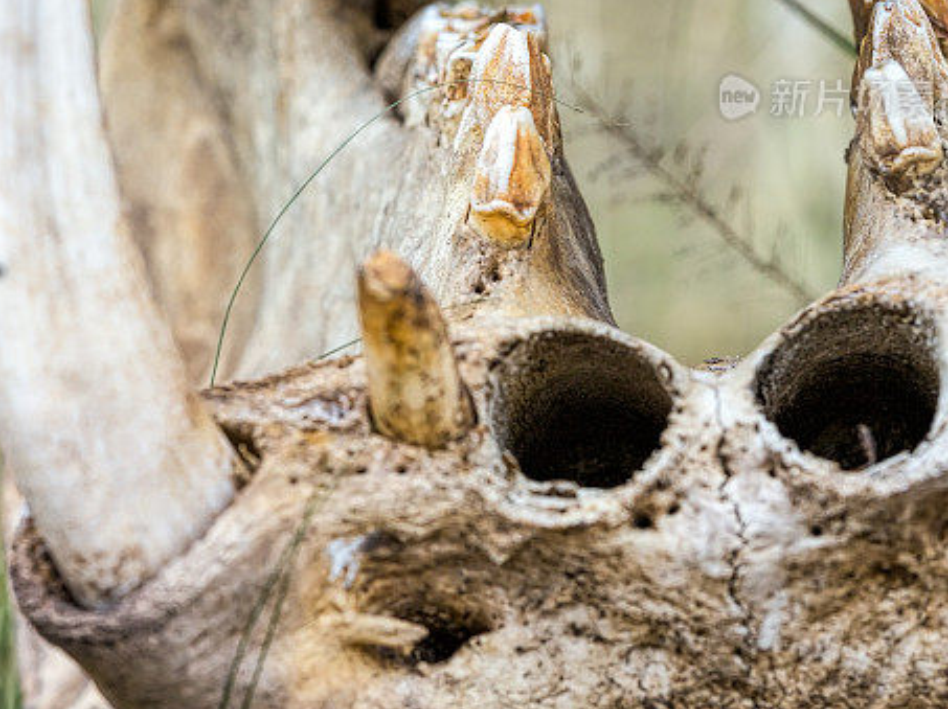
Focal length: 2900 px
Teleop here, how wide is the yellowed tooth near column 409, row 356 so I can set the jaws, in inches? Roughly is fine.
Measured across, the yellowed tooth near column 409, row 356 comes to 1 inch.
